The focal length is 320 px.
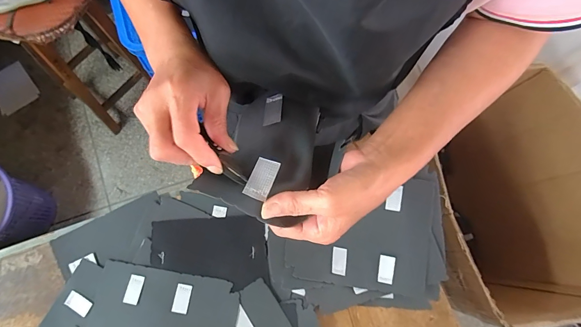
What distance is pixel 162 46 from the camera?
0.897 ft

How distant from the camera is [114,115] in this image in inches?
49.89

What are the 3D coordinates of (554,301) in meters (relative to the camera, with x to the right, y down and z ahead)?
(0.581, 0.308, 0.751)

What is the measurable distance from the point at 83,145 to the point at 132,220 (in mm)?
1042

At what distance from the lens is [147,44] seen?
0.29 metres

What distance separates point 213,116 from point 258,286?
27.2 cm

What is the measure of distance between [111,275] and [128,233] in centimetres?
6.1

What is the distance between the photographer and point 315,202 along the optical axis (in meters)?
0.24

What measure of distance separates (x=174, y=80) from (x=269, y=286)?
31.5 centimetres

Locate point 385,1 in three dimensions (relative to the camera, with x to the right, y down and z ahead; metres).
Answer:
(0.053, -0.092, 0.188)

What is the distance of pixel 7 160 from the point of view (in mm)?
1189

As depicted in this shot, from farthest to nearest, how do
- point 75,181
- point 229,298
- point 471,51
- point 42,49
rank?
1. point 75,181
2. point 42,49
3. point 229,298
4. point 471,51

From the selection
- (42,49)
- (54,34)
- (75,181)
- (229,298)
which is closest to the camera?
(229,298)

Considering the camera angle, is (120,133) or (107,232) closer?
(107,232)

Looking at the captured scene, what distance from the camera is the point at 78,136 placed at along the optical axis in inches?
49.53

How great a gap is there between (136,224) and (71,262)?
10.4 cm

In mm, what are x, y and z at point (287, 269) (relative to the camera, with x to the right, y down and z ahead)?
(-6, 146, 432)

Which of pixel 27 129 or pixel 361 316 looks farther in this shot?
pixel 27 129

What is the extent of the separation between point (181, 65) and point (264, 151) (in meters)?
0.11

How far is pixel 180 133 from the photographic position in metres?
0.22

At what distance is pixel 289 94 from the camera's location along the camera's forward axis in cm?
30.1

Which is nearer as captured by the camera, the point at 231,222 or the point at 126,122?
the point at 231,222

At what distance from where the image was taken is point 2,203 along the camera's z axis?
38.18 inches
